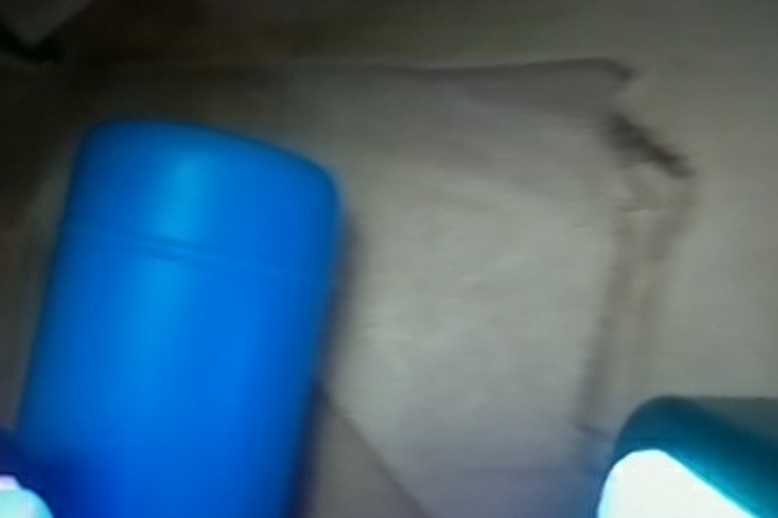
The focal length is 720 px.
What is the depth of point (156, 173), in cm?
8.1
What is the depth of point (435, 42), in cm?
10.7
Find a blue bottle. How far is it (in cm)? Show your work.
Position in the image: (167, 394)
Endpoints: (22, 407), (296, 460)
Size in pixels = sqrt((296 - 22)^2 + (460 - 407)^2) = 279 px
Actual size: about 3.3 cm
Distance from the camera = focal length * actual size / size in pixels = 720 * 3.3 / 279 = 8.5 cm
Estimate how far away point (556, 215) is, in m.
0.099
